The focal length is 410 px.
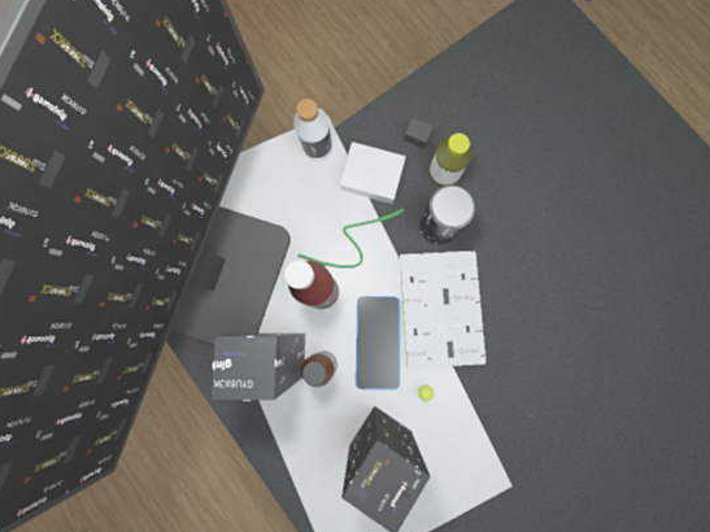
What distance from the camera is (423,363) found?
65.1cm

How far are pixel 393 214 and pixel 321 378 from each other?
301 mm

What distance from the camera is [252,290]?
682 mm

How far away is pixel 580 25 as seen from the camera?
2.450ft

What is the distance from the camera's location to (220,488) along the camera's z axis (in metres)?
1.446

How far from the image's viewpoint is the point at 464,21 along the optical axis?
1.680 metres

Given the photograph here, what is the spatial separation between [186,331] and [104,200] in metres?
0.358

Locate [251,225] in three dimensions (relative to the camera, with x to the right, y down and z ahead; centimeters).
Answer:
(-17.4, -6.9, 69.9)

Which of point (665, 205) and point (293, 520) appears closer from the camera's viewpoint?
point (293, 520)

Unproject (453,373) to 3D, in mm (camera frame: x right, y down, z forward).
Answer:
(162, 175, 662)

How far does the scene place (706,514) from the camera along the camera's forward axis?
2.028 feet

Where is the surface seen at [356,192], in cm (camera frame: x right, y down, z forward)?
(0.3, -12.6, 70.1)

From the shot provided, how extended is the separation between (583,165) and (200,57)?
2.075ft

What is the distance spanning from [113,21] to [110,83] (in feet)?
0.144

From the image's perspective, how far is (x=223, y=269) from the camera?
27.13 inches

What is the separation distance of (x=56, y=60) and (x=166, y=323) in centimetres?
34.0

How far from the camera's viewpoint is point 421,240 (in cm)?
69.6

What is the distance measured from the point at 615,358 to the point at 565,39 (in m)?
0.587

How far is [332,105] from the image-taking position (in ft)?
5.384
